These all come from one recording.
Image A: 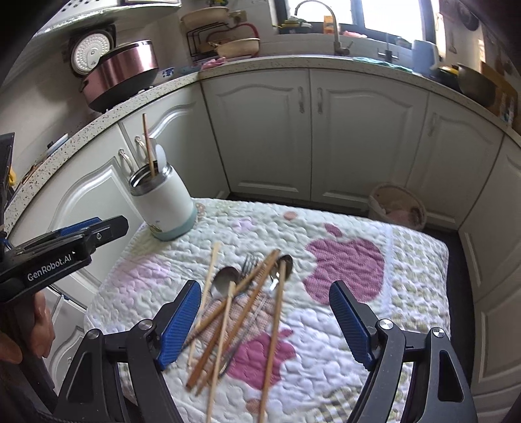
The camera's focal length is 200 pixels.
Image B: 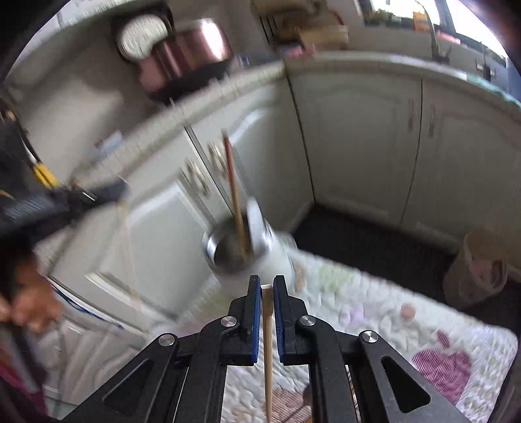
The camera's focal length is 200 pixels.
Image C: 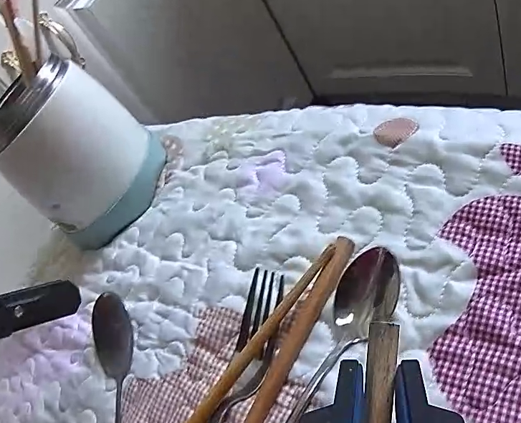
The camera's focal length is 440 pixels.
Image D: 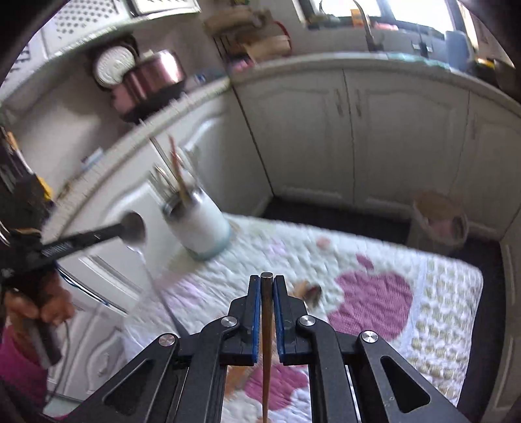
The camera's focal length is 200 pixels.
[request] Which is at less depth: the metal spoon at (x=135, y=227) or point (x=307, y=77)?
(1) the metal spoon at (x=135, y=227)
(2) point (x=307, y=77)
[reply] (1) the metal spoon at (x=135, y=227)
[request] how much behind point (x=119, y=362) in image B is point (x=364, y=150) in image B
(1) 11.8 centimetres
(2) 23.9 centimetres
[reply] (2) 23.9 centimetres
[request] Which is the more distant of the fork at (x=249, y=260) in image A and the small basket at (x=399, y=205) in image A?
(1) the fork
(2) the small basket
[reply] (2) the small basket
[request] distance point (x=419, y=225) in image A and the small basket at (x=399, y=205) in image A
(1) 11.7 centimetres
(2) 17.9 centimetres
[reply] (2) 17.9 centimetres
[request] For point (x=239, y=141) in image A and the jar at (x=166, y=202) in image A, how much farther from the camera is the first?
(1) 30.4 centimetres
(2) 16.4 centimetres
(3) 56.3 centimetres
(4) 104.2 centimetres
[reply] (3) 56.3 centimetres
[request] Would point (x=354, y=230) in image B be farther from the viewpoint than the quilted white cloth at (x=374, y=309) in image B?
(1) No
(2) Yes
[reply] (2) Yes
